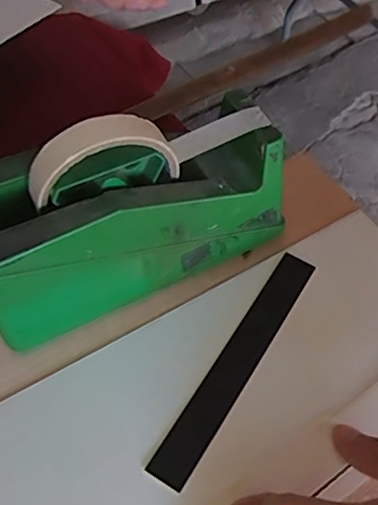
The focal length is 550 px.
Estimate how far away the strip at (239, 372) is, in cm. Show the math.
Opposite edges: (304, 261), (161, 482)
Actual size ~ 16.9 cm
Size in the image = sqrt((304 - 161)**2 + (482 - 261)**2) = 263 px
Depth = focal length * actual size / size in the image = 550 * 16.9 / 263 = 35.3 cm
